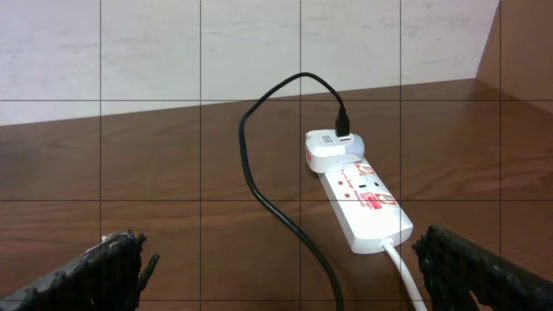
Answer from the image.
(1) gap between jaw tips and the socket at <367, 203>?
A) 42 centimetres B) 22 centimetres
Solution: B
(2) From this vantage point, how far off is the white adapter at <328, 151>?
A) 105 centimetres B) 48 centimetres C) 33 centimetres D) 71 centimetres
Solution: C
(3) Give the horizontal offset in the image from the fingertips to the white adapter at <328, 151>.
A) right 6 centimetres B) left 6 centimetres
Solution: A
